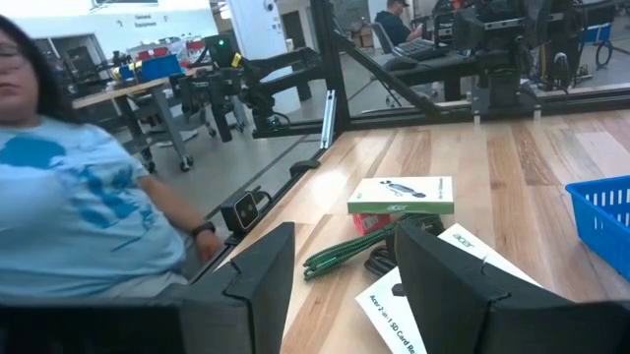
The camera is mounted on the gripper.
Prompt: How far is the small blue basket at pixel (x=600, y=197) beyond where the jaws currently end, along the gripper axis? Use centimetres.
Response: 18.9

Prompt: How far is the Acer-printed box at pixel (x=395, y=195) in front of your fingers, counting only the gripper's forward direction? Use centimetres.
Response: 25.4

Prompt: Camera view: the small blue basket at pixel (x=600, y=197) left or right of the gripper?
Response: right

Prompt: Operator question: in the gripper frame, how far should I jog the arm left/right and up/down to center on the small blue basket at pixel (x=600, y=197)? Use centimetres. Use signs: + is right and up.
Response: 26.9, -6.9

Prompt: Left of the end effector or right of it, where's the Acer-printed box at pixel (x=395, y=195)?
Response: right

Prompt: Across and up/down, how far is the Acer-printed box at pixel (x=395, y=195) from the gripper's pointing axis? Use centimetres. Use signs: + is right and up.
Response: 8.3, -9.5

